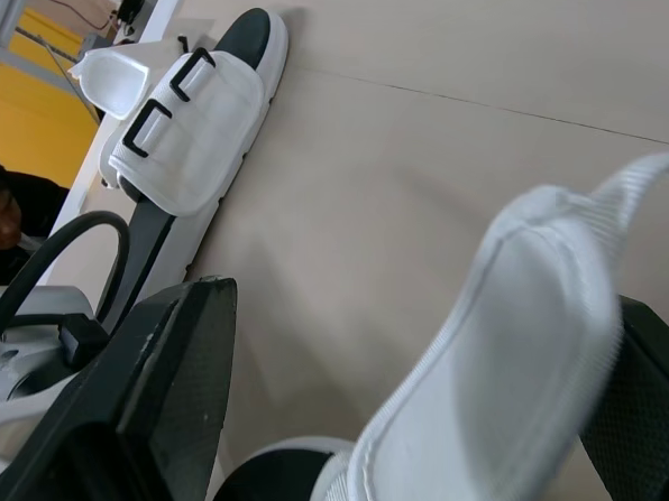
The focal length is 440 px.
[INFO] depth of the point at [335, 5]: 0.280 m
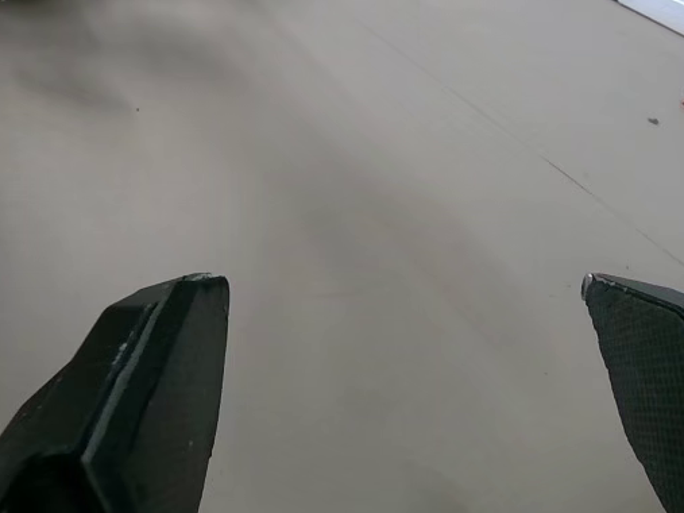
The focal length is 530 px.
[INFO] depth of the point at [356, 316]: 0.186 m
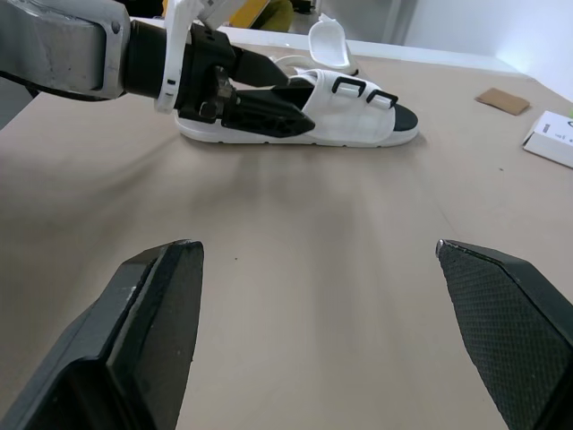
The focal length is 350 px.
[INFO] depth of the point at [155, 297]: 0.065 m
